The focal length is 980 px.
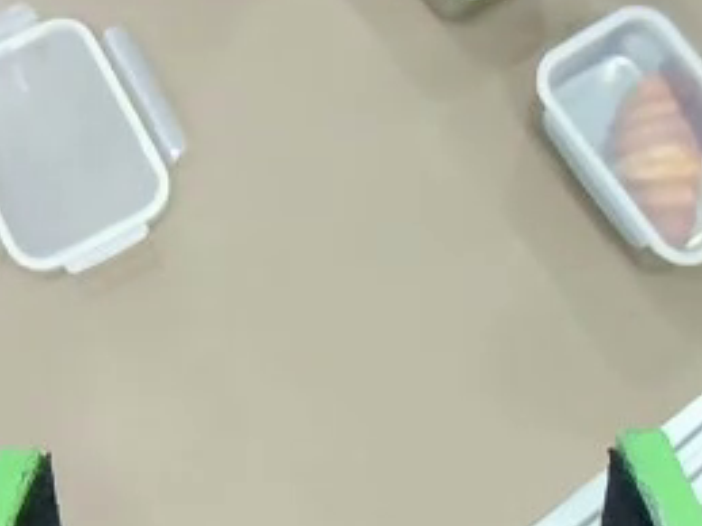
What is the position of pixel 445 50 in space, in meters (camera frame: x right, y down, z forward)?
(0.076, -0.168, 0.767)

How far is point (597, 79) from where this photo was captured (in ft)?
2.52

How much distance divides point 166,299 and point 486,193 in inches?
9.84

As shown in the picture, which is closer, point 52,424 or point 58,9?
point 52,424

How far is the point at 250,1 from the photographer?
0.76m

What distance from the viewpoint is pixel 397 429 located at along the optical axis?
0.68 metres

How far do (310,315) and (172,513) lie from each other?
0.17 meters

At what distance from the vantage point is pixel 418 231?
0.72 m

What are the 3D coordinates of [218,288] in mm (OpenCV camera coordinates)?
(-94, 19, 696)

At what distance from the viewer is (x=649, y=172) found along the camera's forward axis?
0.71m

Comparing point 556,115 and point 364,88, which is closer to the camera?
point 556,115

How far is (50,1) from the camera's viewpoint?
74.6cm

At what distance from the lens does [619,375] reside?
0.71m

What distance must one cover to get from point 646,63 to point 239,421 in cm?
42.4

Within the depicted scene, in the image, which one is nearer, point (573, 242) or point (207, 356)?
point (207, 356)

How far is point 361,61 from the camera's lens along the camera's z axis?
2.481 ft

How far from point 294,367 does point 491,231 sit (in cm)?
17.9
